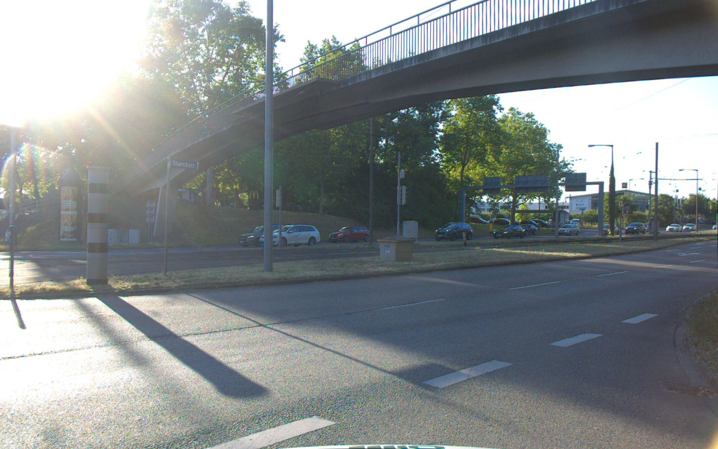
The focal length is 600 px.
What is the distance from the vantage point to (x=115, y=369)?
20.4 ft

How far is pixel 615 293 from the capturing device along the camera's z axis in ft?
47.1

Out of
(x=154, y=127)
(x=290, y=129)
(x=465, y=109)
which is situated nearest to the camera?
(x=290, y=129)

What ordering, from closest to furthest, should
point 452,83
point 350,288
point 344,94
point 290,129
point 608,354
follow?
point 608,354
point 350,288
point 452,83
point 344,94
point 290,129

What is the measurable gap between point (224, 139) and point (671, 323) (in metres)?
30.6

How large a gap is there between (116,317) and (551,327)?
6.83 meters

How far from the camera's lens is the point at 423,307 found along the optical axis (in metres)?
11.6

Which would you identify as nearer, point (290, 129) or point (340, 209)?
point (290, 129)

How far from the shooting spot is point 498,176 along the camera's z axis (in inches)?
2997

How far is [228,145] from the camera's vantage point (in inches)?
1443

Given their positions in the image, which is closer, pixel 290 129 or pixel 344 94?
pixel 344 94

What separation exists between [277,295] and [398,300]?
8.25 feet

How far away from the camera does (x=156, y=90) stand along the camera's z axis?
51.3 metres

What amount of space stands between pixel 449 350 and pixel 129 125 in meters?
61.4

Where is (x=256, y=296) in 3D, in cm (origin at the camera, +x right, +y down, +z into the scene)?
(-223, 148, 1242)

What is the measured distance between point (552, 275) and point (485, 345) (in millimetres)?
11536

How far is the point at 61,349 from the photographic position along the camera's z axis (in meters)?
7.07

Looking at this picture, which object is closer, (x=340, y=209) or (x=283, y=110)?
(x=283, y=110)

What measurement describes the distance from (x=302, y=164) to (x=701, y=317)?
2134 inches

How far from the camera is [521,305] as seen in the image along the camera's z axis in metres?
11.8

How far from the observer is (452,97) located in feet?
67.9

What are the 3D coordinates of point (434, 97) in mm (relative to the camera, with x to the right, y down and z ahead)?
(2436, -4117, 21188)

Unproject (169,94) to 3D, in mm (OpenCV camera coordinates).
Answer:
(-16988, -10515, 52570)
